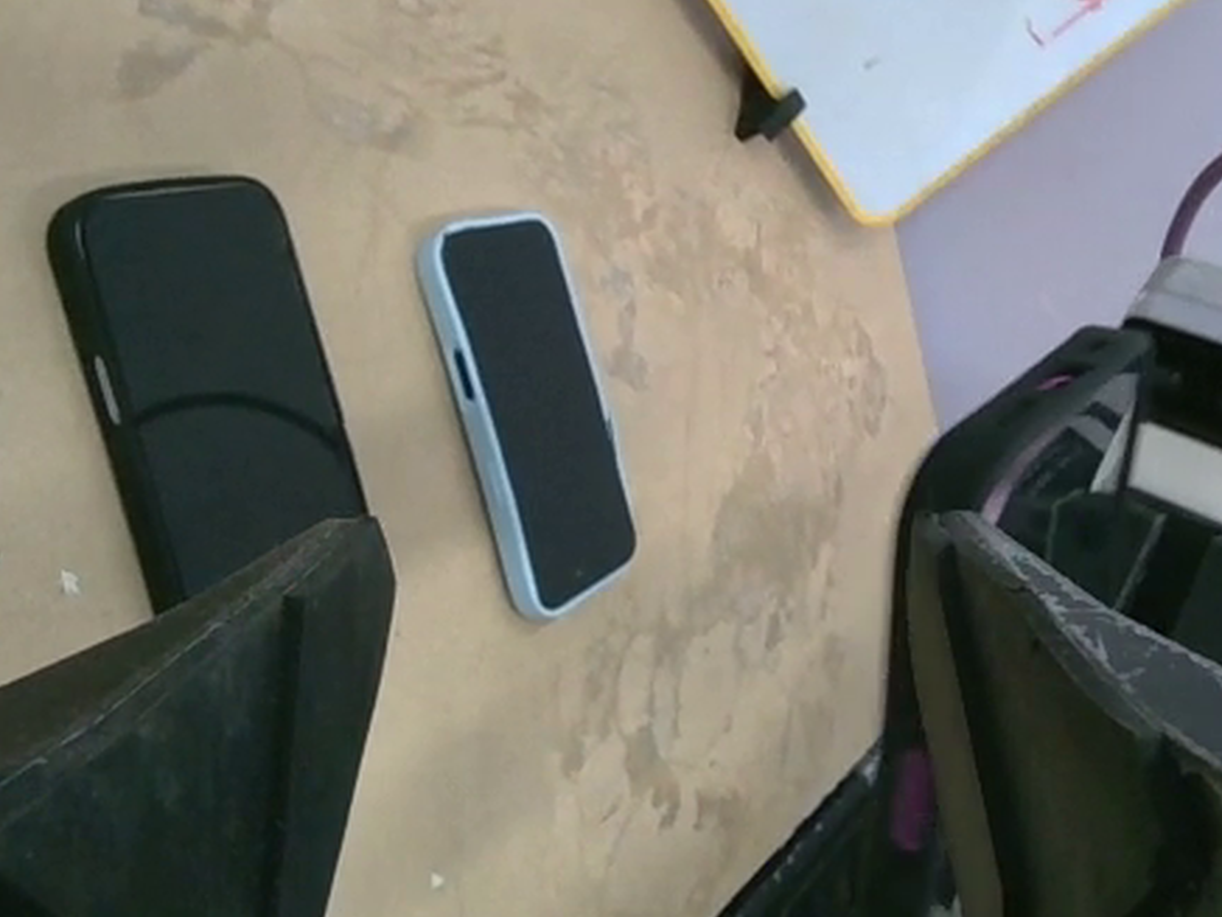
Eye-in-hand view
Can u tell how long the blue phone seen at x=494, y=281 is
[m] Format: JSON -> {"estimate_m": 0.153}
Next: the black phone seen at x=166, y=250 or the blue phone seen at x=494, y=281, which is closer to the camera? Format: JSON -> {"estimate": "black phone"}
